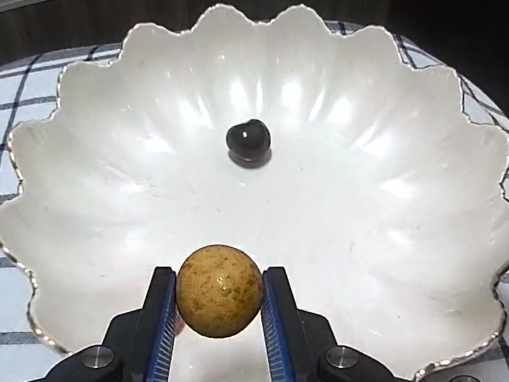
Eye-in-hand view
**Question:** Do you know how wide the yellow-green round fruit at [217, 294] is? Answer in a sentence.
**Answer:** The yellow-green round fruit at [217, 294] is approximately 2.3 cm in width.

**Question:** Which is nearer to the camera, would you say: the bowl at [391, 224] or the yellow-green round fruit at [217, 294]? Answer in a sentence.
**Answer:** Of the bowl at [391, 224] and the yellow-green round fruit at [217, 294], the one in front from the camera's view is the yellow-green round fruit.

